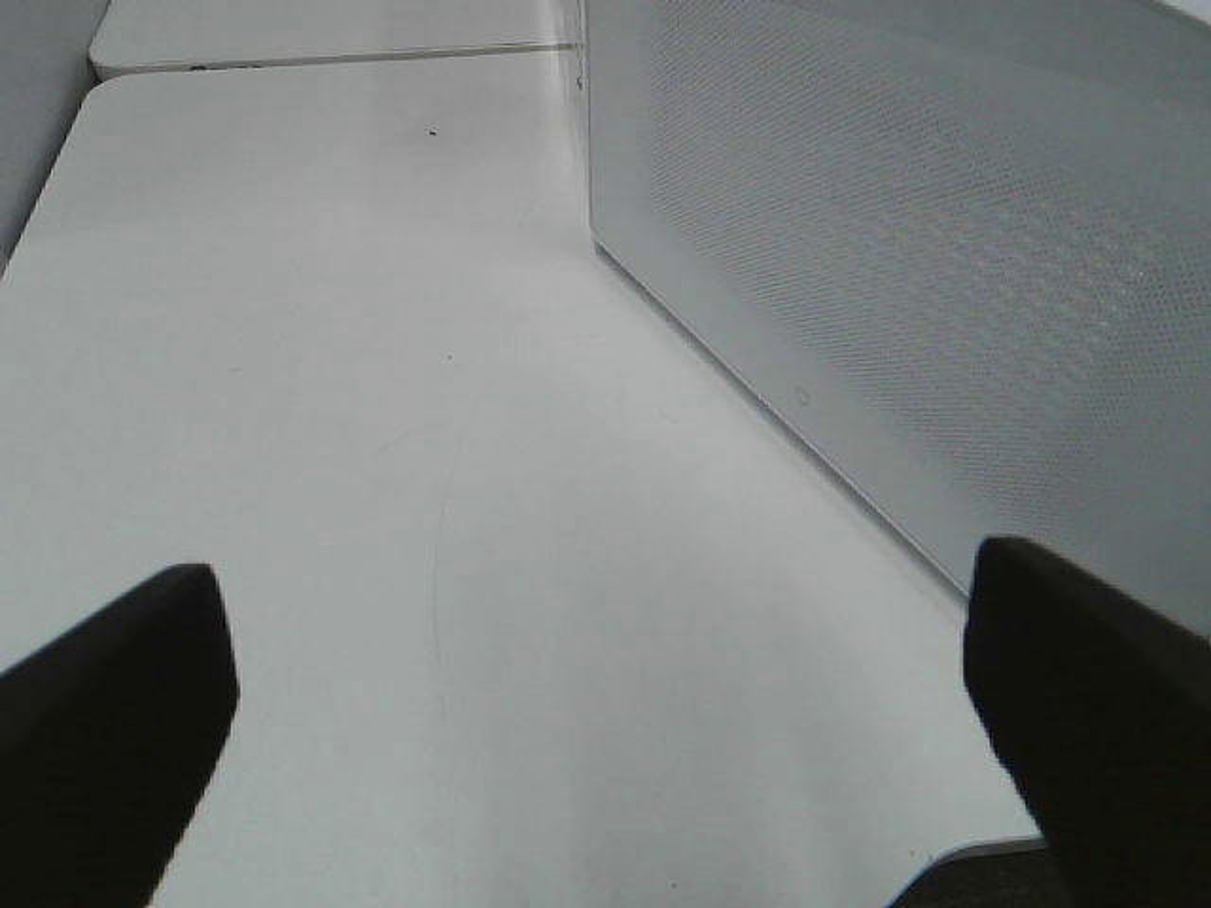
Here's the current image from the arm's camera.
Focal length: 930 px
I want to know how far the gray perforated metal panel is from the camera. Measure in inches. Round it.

12 inches

